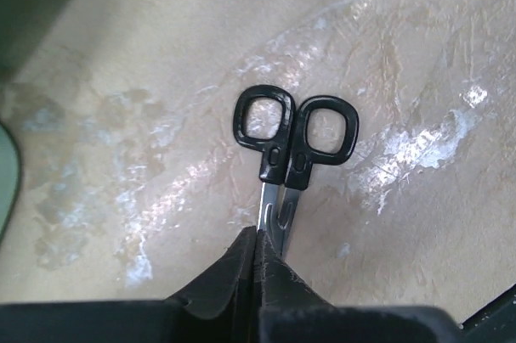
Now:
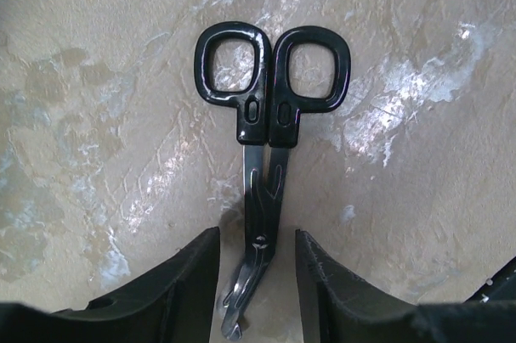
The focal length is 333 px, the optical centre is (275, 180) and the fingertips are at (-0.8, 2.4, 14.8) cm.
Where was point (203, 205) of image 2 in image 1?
[223, 227]
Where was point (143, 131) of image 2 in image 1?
[183, 160]
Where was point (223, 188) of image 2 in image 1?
[242, 215]
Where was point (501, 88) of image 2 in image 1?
[479, 163]
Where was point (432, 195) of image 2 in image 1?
[416, 244]
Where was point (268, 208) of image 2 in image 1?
[277, 237]
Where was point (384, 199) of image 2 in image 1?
[375, 242]
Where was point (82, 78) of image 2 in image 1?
[142, 112]
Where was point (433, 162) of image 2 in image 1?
[419, 216]
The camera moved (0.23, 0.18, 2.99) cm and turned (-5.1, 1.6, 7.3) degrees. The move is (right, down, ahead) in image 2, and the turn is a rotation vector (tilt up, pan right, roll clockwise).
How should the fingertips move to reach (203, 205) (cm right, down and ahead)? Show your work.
Match in image 1: (223, 227)
Lens distortion: small, but the parallax is too slight for a reliable depth
Depth by eye ~ 15.2 cm
Right of the camera = (x - centre x) * depth / focal length = (203 - 275) * 15.2 / 333 = -3.3 cm
Down from the camera = (y - centre y) * depth / focal length = (205 - 180) * 15.2 / 333 = 1.1 cm
Offset = (right, down, depth) - fingertips = (-3.3, 1.1, 15.2) - (-0.8, 2.4, 14.8) = (-2.5, -1.3, 0.4) cm
If I closed now, would that point be between the fingertips? maybe
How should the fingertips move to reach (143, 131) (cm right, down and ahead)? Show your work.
Match in image 1: (183, 160)
Lens distortion: small, but the parallax is too slight for a reliable depth
Depth by eye ~ 14.5 cm
Right of the camera = (x - centre x) * depth / focal length = (143 - 275) * 14.5 / 333 = -5.7 cm
Down from the camera = (y - centre y) * depth / focal length = (131 - 180) * 14.5 / 333 = -2.1 cm
Offset = (right, down, depth) - fingertips = (-5.7, -2.1, 14.5) - (-0.8, 2.4, 14.8) = (-4.9, -4.5, -0.3) cm
If I closed now, would that point be between the fingertips? no
